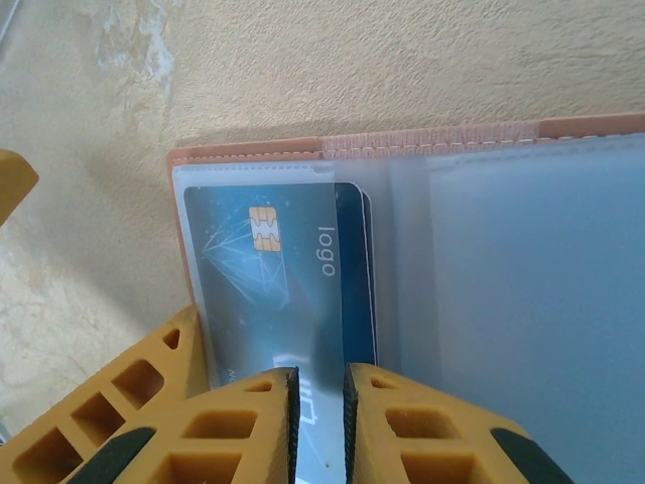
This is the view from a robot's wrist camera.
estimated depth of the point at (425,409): 7.1 centimeters
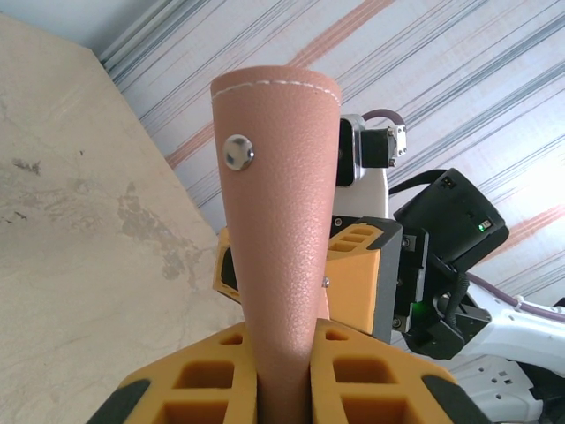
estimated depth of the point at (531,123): 64.8 centimeters
